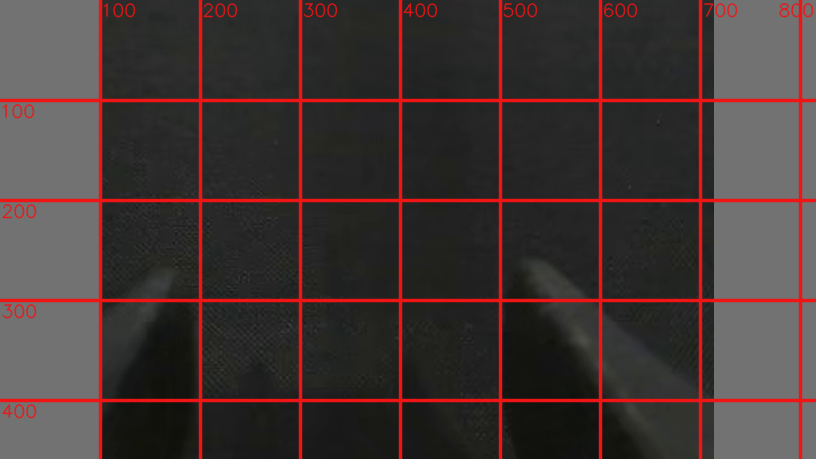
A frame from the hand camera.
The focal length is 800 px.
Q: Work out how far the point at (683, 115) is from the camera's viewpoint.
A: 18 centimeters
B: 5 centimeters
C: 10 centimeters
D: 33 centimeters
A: D
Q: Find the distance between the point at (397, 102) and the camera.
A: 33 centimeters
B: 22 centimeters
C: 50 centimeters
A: A
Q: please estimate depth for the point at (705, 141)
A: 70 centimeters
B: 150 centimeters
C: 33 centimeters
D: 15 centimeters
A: C
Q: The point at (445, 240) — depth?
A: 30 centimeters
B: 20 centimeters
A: A
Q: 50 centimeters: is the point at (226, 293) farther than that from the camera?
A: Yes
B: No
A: B
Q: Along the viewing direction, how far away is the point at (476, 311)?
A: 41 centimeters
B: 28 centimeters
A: B
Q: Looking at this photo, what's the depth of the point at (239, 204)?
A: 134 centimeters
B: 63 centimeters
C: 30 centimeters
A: C
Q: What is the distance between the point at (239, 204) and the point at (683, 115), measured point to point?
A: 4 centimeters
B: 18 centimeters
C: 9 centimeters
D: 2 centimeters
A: B
